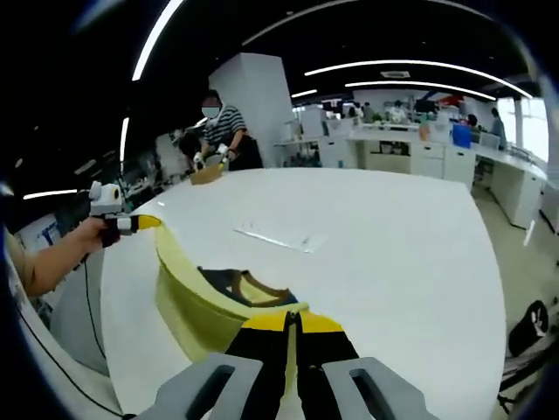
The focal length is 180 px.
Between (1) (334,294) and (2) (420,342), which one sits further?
(1) (334,294)

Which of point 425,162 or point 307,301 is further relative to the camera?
point 425,162

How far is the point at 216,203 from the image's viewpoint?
83.6 centimetres

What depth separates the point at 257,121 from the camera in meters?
2.48

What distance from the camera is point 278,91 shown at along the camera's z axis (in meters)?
2.71

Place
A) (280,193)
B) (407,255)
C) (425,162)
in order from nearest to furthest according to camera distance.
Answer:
(407,255) < (280,193) < (425,162)

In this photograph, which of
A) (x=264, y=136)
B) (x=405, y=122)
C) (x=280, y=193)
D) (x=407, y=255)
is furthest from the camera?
(x=405, y=122)

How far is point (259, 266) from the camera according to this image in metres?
0.40

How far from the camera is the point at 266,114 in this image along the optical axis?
2.58 metres

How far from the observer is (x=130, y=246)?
0.65m

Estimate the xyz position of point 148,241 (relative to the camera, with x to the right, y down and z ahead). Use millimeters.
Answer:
(-614, 87, 644)

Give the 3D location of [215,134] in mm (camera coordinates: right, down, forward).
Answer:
(-687, -836, 1524)

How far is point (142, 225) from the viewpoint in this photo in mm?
297

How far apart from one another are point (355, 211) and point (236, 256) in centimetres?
35.5

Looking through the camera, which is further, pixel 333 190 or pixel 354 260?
pixel 333 190

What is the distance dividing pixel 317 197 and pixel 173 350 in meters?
0.61

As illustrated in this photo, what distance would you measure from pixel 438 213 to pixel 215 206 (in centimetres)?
85.7

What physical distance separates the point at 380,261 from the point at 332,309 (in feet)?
0.47

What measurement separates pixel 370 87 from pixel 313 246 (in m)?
5.68

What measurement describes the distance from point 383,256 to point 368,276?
63 mm

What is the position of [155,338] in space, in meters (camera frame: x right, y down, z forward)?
(-0.264, 0.232, 0.245)

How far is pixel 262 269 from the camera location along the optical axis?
39.2 centimetres

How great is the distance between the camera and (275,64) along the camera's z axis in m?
2.52
